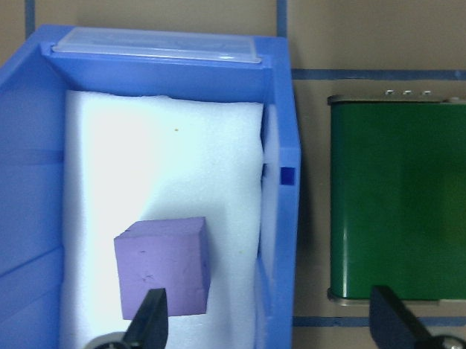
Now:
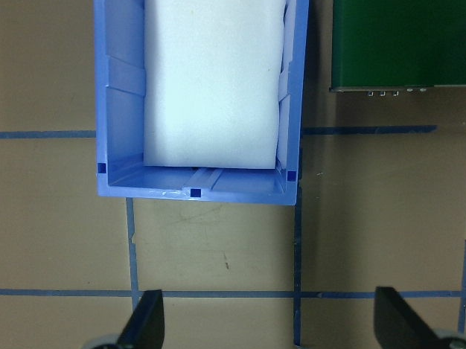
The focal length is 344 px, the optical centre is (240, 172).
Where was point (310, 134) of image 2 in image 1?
[299, 325]
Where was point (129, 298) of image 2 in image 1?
out of view
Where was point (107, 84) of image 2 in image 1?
out of view
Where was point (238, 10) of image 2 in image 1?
[198, 170]
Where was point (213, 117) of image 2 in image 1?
hidden
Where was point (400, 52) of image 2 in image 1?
[431, 253]
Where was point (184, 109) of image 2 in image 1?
[117, 302]
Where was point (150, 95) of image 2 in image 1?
[69, 282]
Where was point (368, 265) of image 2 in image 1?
out of view
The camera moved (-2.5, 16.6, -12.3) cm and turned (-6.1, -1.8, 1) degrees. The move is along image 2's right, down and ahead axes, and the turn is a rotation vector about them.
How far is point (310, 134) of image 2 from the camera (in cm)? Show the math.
Same point in image 1: (299, 325)
Lens distortion: small
Without the rotation = (299, 325) rotated by (6.1, 1.8, -1) degrees = (310, 283)
Disparity in y = 283 − 134 = 149 px
Pixels from centre = 283 − 172 = 111 px
Depth = (focal length × move down − pixels from centre × move ahead) / disparity = (344 × 16.6 − 111 × (-12.3)) / 149 = (5710.4 − (-1365.3)) / 149 = 7075.7 / 149 = 47.5 cm
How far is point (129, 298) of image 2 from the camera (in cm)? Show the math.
Same point in image 1: out of view, so can't triangulate
Estimated depth ≈ 53.2 cm
